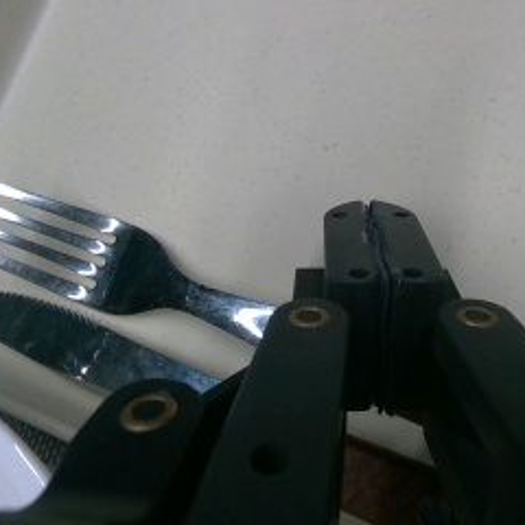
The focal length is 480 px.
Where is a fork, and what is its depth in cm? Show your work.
Position in the image: (123, 263)
Edge pixels: (85, 302), (117, 218)
Size in pixels = sqrt((117 - 85)^2 + (302 - 218)^2) = 90 px
Physical size: about 2.3 cm
Distance = focal length * physical size / size in pixels = 480 * 2.3 / 90 = 12.3 cm
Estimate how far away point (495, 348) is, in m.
0.07
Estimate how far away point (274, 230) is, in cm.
11.4
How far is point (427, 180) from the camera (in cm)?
10.9
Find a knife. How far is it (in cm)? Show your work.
Position in the image: (97, 357)
Edge pixels: (66, 374), (90, 322)
Size in pixels = sqrt((90 - 66)^2 + (374 - 322)^2) = 57 px
Physical size: about 1.3 cm
Distance = focal length * physical size / size in pixels = 480 * 1.3 / 57 = 10.9 cm
